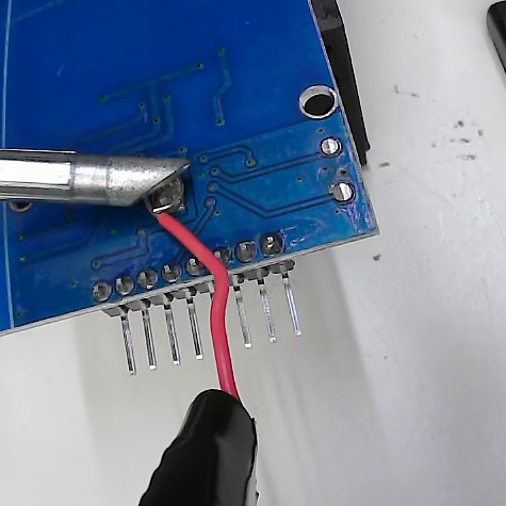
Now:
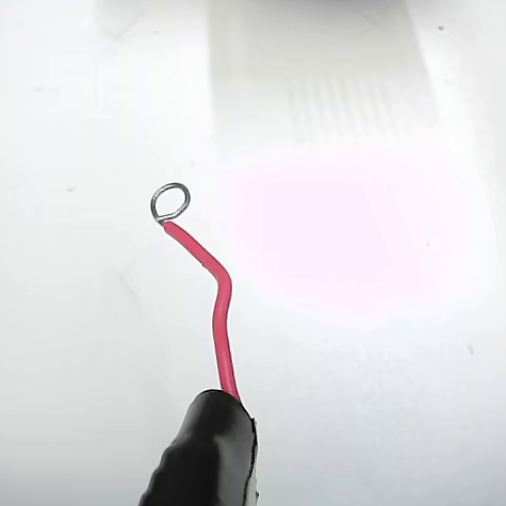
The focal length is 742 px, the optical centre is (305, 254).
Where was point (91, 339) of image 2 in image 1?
out of view
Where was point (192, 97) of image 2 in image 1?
[68, 426]
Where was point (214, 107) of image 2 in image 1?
[95, 440]
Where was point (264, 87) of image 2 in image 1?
[149, 402]
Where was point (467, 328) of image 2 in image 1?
out of view
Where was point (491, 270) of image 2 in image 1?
out of view
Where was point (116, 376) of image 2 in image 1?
out of view
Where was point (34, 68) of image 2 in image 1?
out of view
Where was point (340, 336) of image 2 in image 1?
out of view
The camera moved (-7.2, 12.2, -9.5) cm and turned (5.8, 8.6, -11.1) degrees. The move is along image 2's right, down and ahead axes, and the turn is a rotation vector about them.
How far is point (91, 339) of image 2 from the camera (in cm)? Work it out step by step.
In image 1: out of view, so can't triangulate
Depth ~ 24.5 cm
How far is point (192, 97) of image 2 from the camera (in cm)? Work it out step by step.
In image 1: (68, 426)
Lens distortion: too large to triangulate
Depth ~ 29.3 cm
